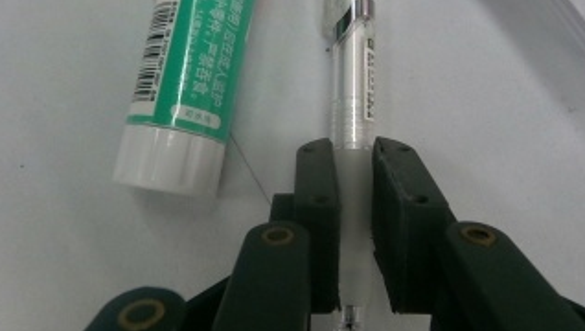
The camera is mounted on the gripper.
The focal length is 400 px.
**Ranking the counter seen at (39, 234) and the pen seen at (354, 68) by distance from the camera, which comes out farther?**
The counter.

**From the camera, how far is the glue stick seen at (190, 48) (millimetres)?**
95 mm.

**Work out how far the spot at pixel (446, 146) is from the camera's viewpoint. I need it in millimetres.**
111 mm.

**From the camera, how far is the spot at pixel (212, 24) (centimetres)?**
9.7 cm.

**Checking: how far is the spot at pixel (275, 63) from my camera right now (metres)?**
0.119 m.

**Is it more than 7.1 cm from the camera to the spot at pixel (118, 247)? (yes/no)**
Yes.

